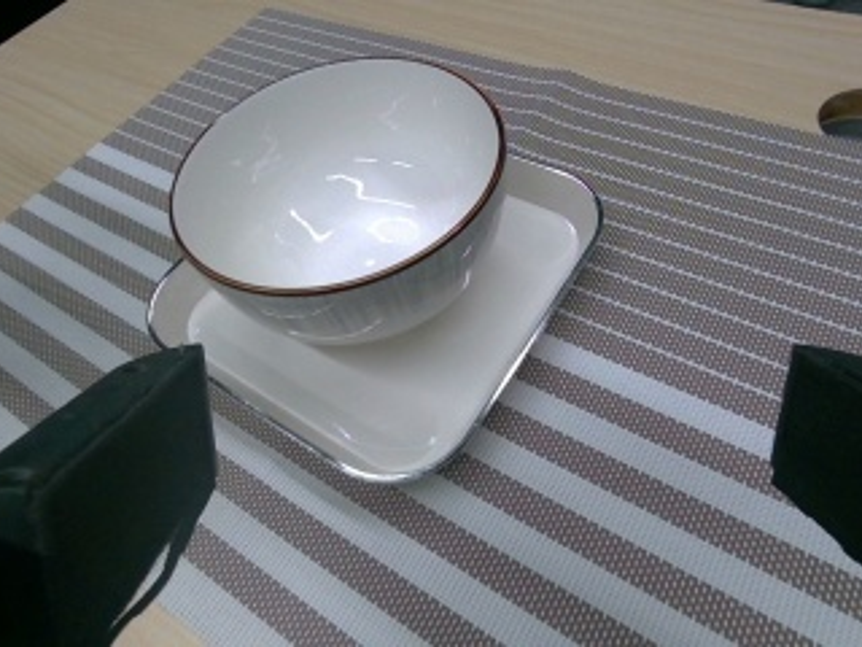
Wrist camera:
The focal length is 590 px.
Could you work out the distance between the bowl at (351, 141) and the white plate at (383, 403)? Use centimeters. Answer in a sentence. As the crow flies, the bowl at (351, 141) to the white plate at (383, 403) is 10.6 centimeters.
What's the bowl's width? Use centimeters. Tell me briefly. Edge to edge, the bowl spans 11.2 centimeters.
i need the depth for the bowl
Use centimeters. Answer in a sentence. As far as I can tell, the bowl is 23.7 centimeters from the camera.
Camera distance of the white plate? Use centimeters. Answer in a sentence. The distance between the lens and the white plate is 21.9 centimeters.
